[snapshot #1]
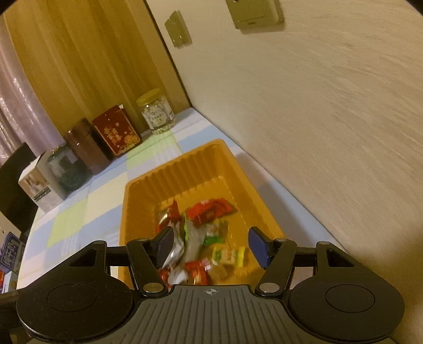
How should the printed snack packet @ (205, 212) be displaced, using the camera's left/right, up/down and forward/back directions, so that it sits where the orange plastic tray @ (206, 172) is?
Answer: right 0.001 meters, then up 0.066 meters, then forward 0.078 meters
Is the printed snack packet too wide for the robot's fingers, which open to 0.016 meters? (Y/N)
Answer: Y
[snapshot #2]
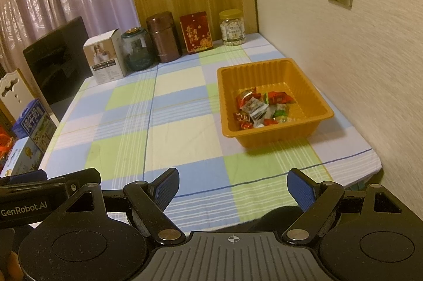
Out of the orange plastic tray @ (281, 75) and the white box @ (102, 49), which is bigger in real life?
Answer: the orange plastic tray
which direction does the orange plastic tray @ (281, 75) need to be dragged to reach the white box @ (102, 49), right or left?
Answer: left
